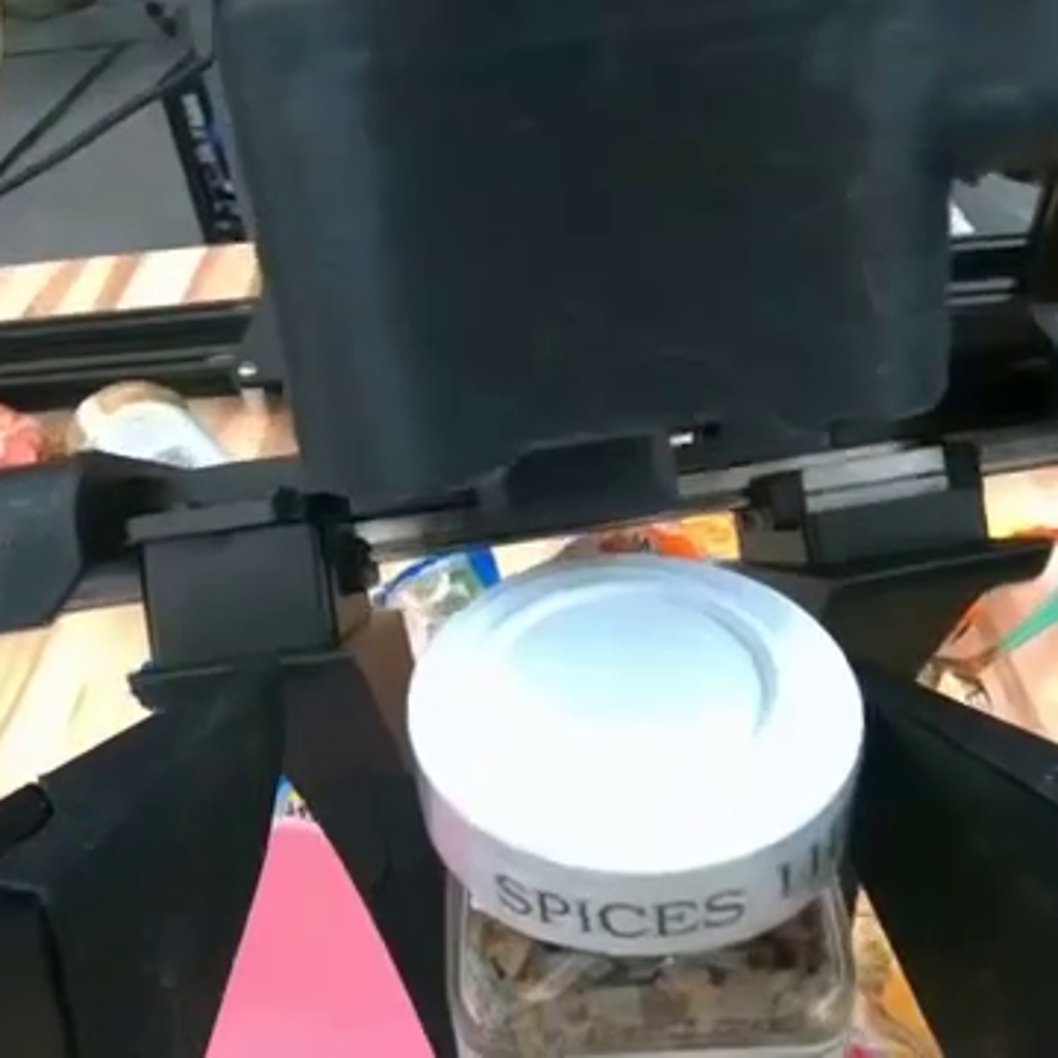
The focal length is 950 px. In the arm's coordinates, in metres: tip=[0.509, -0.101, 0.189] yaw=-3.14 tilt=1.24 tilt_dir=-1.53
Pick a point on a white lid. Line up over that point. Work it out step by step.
White lid: at (633, 700)
Spot straight below the gripper: (564, 703)
Gap right in the image ≈ 0.006 m
Gap up in the image ≈ -0.012 m
Image right, in the arm's axes = (cos(yaw), sin(yaw)) = (cos(-3.14), sin(-3.14)) = (-1.000, -0.002)
Image up, in the arm's axes = (-sin(yaw), cos(yaw)) = (0.002, -1.000)
Move = gap right × image right + gap up × image up = 0.006 × (-1.000, -0.002) + (-0.012) × (0.002, -1.000) = (-0.006, 0.012) m
New position = tip + move = (0.509, -0.101) + (-0.006, 0.012) = (0.503, -0.089) m
Length of the move = √((-0.006)² + 0.012²) = 0.013 m
Already lined up (within 0.02 m)? 0.013 < 0.02, so yes
